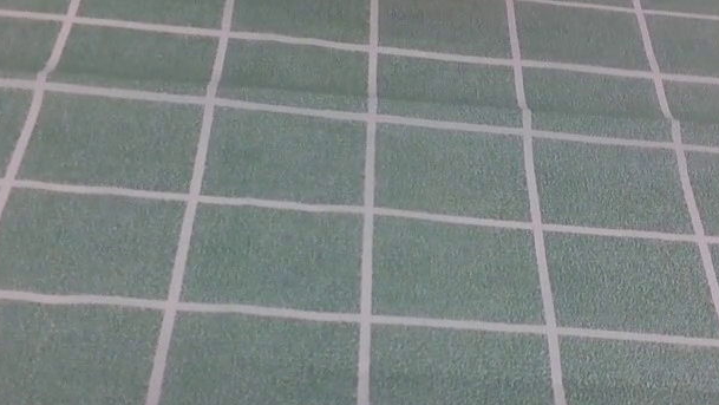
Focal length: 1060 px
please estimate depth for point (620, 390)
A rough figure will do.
26cm
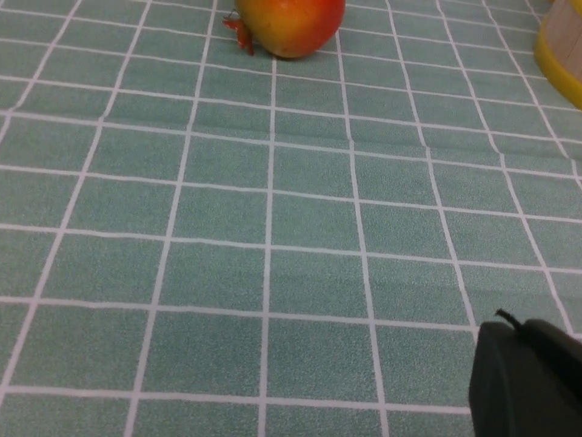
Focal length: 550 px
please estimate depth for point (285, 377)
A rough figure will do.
22cm
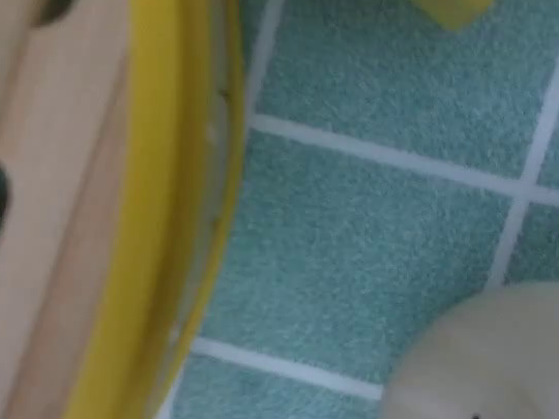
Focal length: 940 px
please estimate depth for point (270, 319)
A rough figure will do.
16cm
